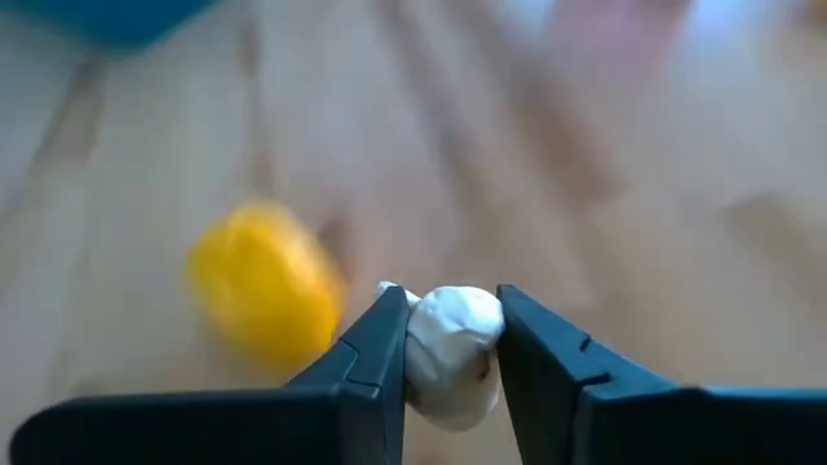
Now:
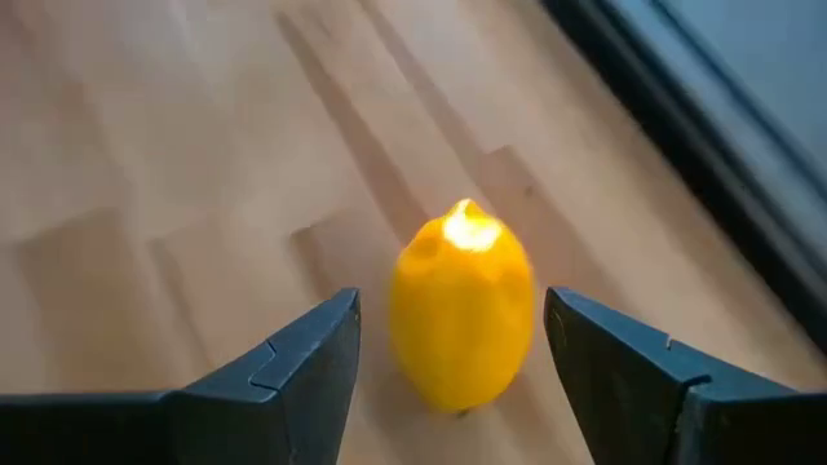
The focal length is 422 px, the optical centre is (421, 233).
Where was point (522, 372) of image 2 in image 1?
out of view
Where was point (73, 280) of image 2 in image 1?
[786, 237]
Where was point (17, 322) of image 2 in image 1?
[760, 257]
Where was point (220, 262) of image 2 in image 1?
out of view
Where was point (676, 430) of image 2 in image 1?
on the gripper
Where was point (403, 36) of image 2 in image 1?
out of view
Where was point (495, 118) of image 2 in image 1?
out of view
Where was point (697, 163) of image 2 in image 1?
out of view
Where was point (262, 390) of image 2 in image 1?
on the gripper
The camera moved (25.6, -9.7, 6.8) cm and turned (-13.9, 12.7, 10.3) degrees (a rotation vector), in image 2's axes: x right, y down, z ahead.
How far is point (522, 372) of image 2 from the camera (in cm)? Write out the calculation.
In image 1: out of view, so can't triangulate
Depth by eye ~ 16.9 cm
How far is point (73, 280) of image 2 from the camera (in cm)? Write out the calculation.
In image 1: (786, 237)
Lens distortion: small
Corrected for the turn = (786, 237) rotated by (13.9, -12.7, -10.3) degrees = (645, 88)
Parallax in x = 645 - 73 = 572 px
Pixels from centre = 645 - 421 = 224 px
Depth = (focal length * move right - pixels from centre * move ahead) / parallax = (422 * 25.6 - 224 * 6.8) / 572 = (10803.2 - 1523.2) / 572 = 9280 / 572 = 16.2 cm
